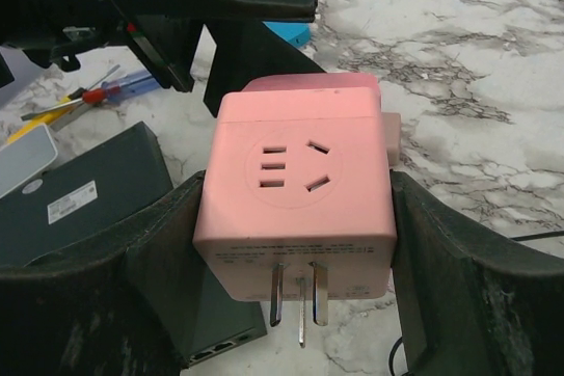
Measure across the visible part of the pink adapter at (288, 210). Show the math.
True size: about 5.7 cm
Endpoints: (199, 212), (392, 209)
Size in the image = sqrt((392 - 199)^2 + (212 - 209)^2) = 193 px
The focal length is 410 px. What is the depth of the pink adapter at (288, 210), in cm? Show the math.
Depth = focal length * true size / size in the image = 410 * 5.7 / 193 = 12.1 cm
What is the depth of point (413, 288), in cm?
11.2
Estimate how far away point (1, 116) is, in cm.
50.0
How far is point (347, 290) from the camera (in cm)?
13.9
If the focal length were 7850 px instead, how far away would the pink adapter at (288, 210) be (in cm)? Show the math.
Depth = focal length * true size / size in the image = 7850 * 5.7 / 193 = 231.8 cm
